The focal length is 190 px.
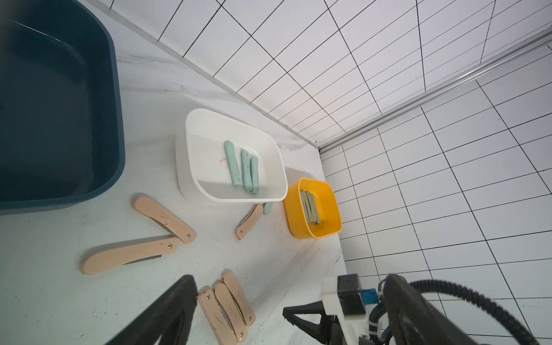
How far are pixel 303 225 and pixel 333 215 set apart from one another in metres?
0.23

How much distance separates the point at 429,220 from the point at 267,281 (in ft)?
1.97

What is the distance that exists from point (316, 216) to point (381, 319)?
1.372 feet

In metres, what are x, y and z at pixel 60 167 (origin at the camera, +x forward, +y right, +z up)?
(0.223, -0.260, 0.007)

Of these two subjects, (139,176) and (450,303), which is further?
(450,303)

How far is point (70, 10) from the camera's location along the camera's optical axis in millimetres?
237

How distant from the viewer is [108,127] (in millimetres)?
240

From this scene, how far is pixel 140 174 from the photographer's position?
0.29m

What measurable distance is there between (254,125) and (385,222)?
1.982 ft

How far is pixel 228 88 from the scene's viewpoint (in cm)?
55.5

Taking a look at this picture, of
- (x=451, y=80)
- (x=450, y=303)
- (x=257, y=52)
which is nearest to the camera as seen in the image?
(x=257, y=52)

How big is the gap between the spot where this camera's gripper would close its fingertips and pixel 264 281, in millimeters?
356

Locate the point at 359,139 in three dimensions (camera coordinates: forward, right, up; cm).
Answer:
(89.1, 33.9, 14.3)

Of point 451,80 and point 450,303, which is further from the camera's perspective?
point 451,80

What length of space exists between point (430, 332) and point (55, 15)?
43.9 centimetres

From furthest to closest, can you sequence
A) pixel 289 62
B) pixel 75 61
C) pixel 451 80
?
pixel 451 80 → pixel 289 62 → pixel 75 61

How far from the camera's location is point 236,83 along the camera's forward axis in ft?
1.81

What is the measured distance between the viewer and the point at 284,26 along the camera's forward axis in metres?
0.44

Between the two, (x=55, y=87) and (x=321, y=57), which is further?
(x=321, y=57)

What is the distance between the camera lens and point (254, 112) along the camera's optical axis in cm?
58.3

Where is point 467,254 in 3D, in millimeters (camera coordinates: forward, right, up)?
(597, 559, -235)

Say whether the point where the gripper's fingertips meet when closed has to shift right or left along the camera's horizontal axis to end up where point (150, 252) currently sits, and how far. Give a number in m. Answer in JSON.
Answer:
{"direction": "left", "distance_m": 0.182}

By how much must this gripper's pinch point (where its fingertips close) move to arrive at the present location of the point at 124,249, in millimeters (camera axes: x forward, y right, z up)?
(145, -200, -38)

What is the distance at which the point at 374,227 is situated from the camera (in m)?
0.78

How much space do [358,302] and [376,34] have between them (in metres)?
0.57

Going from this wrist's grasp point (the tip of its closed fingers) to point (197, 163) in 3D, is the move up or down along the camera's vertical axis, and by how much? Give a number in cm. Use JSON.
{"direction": "up", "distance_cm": 6.7}

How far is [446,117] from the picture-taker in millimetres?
703
